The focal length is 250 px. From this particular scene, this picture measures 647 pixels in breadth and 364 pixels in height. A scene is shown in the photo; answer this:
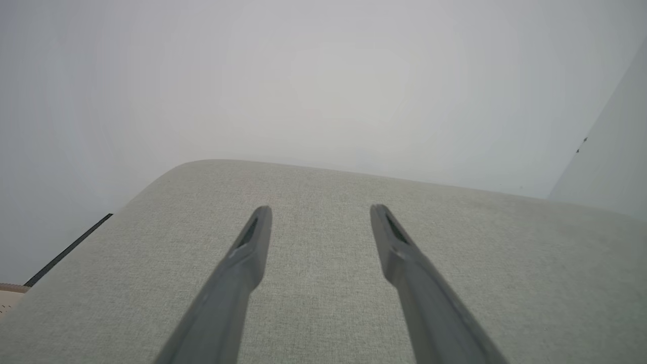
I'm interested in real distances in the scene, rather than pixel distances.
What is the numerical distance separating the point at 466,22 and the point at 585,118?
1.517ft

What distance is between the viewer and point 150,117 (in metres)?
0.635

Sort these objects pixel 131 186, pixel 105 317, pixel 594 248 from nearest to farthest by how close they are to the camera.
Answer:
pixel 105 317, pixel 594 248, pixel 131 186

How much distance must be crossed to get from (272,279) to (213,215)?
0.472ft

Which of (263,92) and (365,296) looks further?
(263,92)

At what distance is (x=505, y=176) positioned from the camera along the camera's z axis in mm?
720

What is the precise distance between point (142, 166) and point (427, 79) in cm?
80.7

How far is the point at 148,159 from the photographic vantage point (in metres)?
0.695

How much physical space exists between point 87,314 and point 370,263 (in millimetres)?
281

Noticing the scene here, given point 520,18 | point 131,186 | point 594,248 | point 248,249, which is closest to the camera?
point 248,249

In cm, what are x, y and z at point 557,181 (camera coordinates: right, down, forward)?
(73.5, 2.3, 73.7)

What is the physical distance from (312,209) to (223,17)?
47.1 cm

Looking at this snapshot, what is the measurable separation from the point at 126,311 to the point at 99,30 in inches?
25.24

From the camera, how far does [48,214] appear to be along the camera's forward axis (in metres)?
0.610

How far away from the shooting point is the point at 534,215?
40.7 cm

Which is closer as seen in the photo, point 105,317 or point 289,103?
point 105,317

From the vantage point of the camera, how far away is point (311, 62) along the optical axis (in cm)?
57.7

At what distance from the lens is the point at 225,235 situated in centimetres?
31.2

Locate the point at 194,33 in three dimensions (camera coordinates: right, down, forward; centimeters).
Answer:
(-28.5, -31.7, 54.8)

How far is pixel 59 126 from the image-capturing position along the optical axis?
23.82 inches

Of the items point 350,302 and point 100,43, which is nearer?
point 350,302

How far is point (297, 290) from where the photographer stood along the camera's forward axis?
250 millimetres

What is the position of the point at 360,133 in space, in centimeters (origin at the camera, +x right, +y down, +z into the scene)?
(10.4, -10.8, 66.0)
